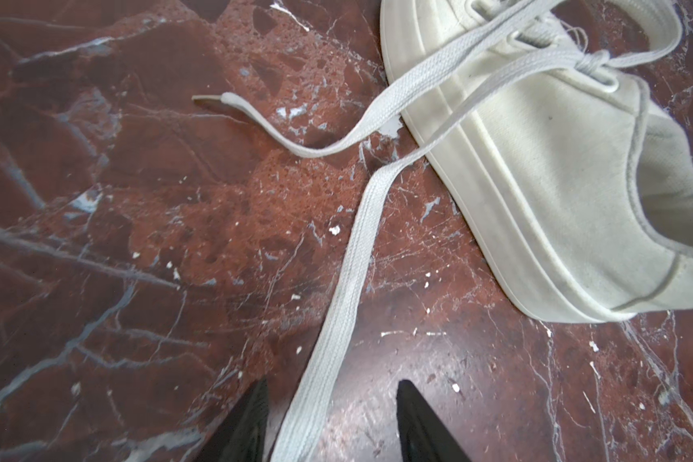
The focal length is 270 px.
To narrow the gripper's gap from the knot at (595, 59), is a move to the left or to the right needed?
A. left
B. right
B
Gripper needs to line up with the cream thick-soled low-top sneaker at (587, 205). Right or left?
A. left
B. right
B
Considering only the image's vertical axis, to reach the cream thick-soled low-top sneaker at (587, 205), which way does the knot at (595, 59) need to move?
A. up
B. down
B
Moving forward 0.12 meters, would the gripper's fingertips stop short of the knot at (595, 59)?
A. No
B. Yes
A
